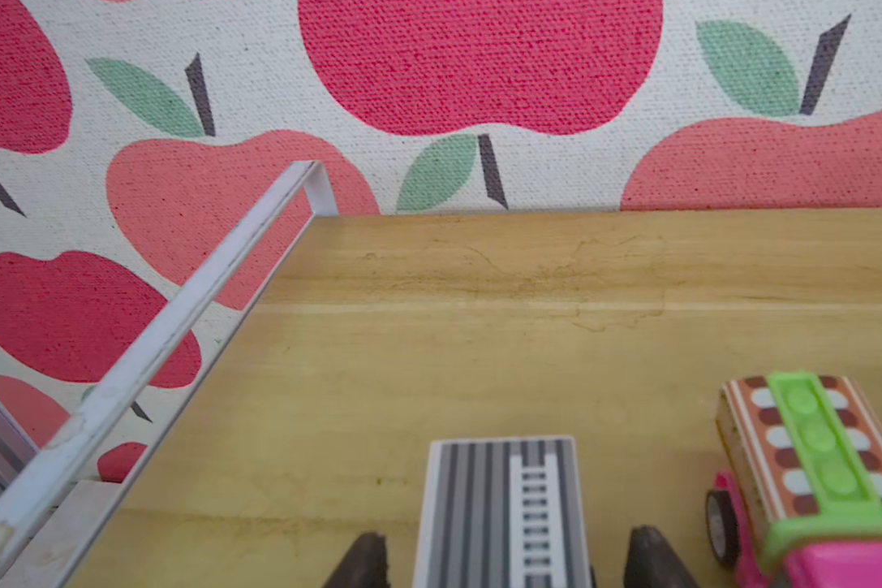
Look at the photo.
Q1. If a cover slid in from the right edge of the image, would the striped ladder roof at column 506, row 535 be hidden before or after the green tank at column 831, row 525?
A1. after

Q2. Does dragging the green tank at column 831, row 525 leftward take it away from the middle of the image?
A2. no

